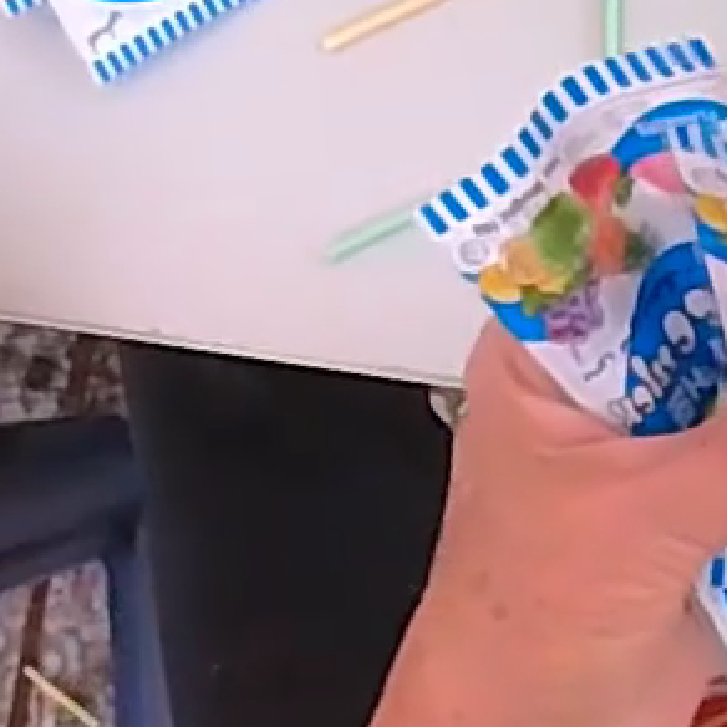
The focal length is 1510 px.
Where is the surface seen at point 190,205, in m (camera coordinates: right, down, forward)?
(-0.047, -0.043, 0.412)

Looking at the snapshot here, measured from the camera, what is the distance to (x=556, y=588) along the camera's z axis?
0.848 ft

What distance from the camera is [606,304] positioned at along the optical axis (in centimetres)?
26.1

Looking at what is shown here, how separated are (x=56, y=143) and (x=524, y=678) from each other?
221mm

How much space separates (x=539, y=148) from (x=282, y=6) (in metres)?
0.19

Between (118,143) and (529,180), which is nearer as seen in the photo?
(529,180)

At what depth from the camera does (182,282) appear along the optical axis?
1.338 ft

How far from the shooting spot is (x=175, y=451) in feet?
2.01

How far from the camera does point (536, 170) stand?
9.79 inches

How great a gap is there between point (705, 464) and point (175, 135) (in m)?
0.21

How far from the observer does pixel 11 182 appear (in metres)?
0.41

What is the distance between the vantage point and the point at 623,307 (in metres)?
0.26

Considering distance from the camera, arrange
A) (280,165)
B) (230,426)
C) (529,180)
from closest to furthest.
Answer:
(529,180)
(280,165)
(230,426)

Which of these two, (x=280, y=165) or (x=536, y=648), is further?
(x=280, y=165)

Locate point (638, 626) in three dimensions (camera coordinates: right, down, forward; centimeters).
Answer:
(4.7, 4.5, 25.9)

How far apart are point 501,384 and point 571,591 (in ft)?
0.14

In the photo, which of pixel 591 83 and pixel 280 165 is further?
pixel 280 165

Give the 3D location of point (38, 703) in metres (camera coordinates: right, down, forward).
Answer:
(-0.228, 0.239, 1.097)

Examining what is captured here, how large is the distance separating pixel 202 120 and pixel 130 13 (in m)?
0.04

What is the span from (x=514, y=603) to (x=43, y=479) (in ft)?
2.68

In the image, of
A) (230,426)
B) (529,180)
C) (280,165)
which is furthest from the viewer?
(230,426)

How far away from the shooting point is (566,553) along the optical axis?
257mm

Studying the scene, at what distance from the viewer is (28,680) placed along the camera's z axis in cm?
109.8
